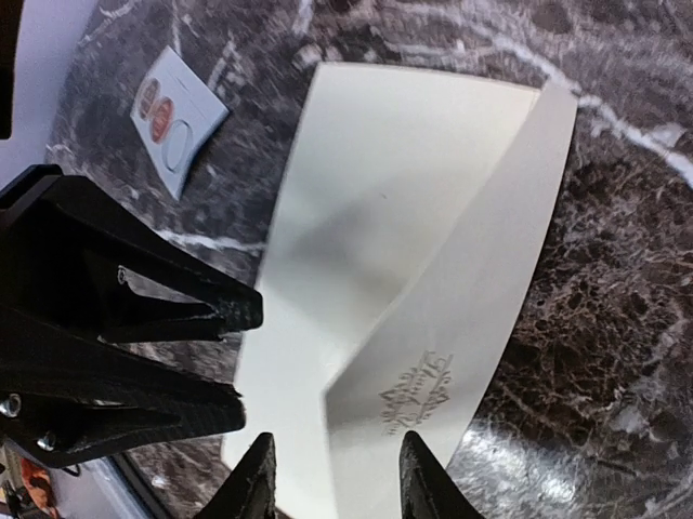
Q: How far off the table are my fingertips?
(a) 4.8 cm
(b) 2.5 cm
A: a
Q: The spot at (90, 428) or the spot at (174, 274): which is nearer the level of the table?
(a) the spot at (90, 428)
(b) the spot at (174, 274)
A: b
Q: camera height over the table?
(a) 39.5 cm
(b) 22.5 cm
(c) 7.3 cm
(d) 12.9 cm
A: d
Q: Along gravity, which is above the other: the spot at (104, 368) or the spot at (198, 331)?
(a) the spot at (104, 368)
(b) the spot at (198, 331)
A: a
